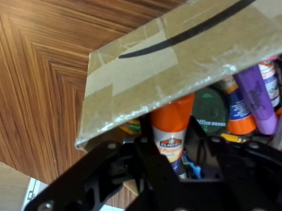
the purple marker at (257, 99) observed depth	17.4 cm
camera depth of the orange glue stick at (171, 140)	15.4 cm
sensor-to-pixel (204, 159) distance	13.2 cm
pixel (228, 129) farther than pixel (168, 193) by	14.0 cm
the purple marker at (257, 99) to the orange glue stick at (171, 140) dist	7.6 cm
estimated depth of pixel (49, 127)	27.0 cm
farther item, pixel (56, 53) vs pixel (207, 43)	pixel (56, 53)
